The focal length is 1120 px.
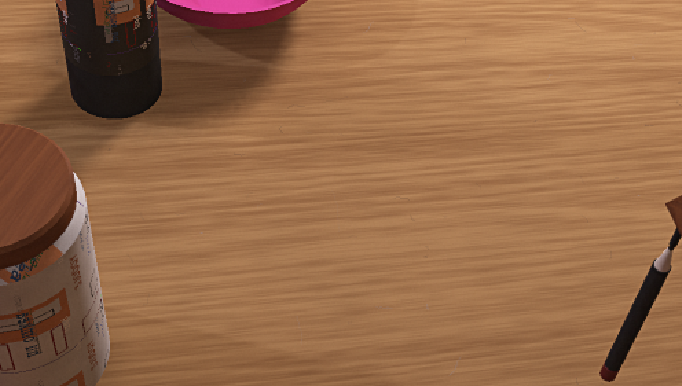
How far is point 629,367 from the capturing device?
0.650 meters

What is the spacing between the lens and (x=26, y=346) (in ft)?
1.791

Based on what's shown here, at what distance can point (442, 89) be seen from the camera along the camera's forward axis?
786mm

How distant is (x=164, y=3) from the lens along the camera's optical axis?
2.499 ft

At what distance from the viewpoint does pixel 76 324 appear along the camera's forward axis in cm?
56.1

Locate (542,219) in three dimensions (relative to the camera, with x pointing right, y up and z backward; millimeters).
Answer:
(131, -17, -718)

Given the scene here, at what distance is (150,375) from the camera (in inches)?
24.70

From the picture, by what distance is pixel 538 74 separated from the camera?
0.803m

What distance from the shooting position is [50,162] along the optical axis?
1.722 ft

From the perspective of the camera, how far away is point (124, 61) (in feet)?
2.327
